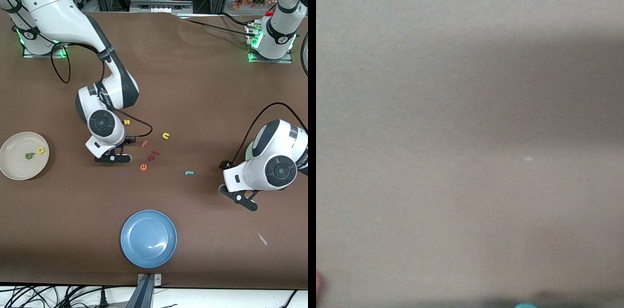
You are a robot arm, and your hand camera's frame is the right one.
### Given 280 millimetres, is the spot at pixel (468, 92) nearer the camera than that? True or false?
True

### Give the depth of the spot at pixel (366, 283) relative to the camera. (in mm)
177 millimetres

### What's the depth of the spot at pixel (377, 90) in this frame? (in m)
0.157 metres

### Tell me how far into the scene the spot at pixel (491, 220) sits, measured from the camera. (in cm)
16.2 centimetres

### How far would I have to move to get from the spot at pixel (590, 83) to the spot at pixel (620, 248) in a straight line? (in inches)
2.0 inches

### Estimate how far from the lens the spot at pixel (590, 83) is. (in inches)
5.7 inches

